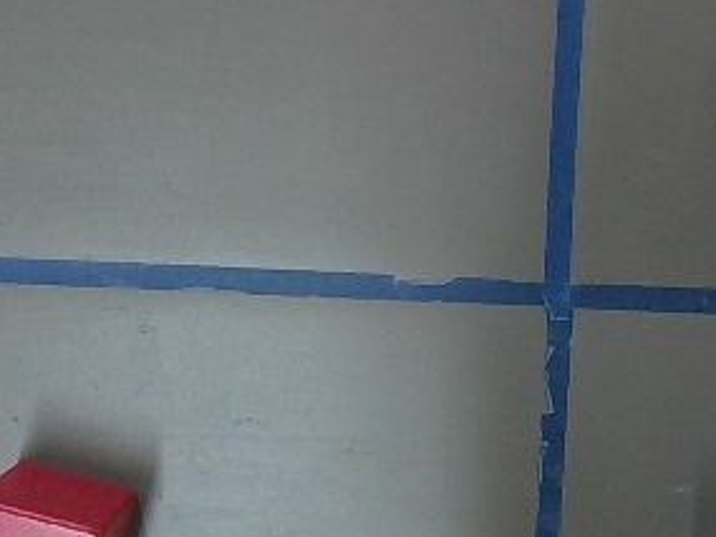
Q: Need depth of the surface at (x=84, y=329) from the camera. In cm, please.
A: 46
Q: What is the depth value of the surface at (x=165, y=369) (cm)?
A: 46
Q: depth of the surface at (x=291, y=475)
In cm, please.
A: 46
